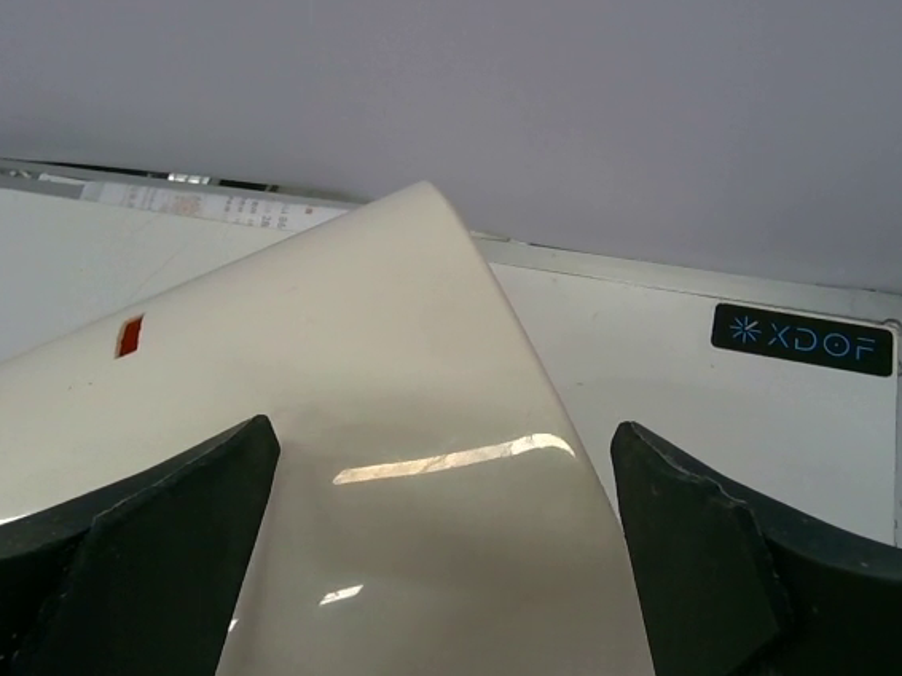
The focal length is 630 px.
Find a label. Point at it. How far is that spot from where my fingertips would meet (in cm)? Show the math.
Where the fingertips would meet: pixel (442, 436), depth ≈ 14.9 cm
Label: pixel (839, 345), depth ≈ 40.6 cm
Ahead = object depth − fingertip depth = 40.6 − 14.9 = 25.7 cm
Right of the fingertips ≈ 24.9 cm
Down from the fingertips ≈ -3.1 cm
Distance = √(ahead² + right² + down²) = √(25.7² + 24.9² + (-3.1)²) = 35.9 cm
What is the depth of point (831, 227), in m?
0.40
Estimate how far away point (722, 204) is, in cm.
40.2
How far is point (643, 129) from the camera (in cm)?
36.7
